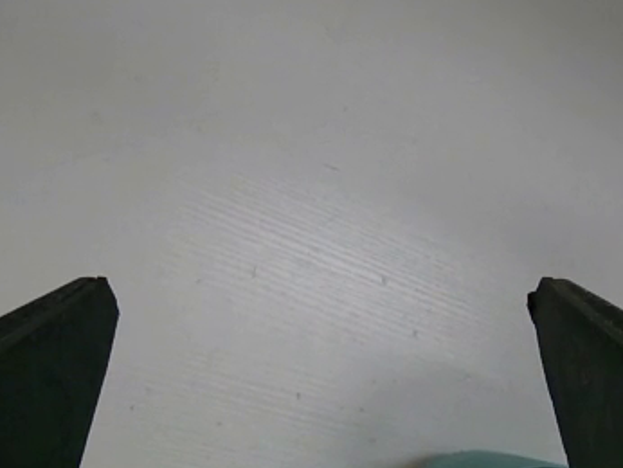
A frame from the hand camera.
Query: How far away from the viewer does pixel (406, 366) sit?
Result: 46.4 cm.
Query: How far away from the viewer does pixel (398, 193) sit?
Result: 48.2 cm.
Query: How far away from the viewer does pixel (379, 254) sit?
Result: 47.0 cm.
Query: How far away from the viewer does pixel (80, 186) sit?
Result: 41.4 cm.
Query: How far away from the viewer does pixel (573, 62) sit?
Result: 55.3 cm.
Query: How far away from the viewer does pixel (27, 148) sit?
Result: 40.8 cm.
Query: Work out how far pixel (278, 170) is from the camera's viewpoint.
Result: 45.5 cm.
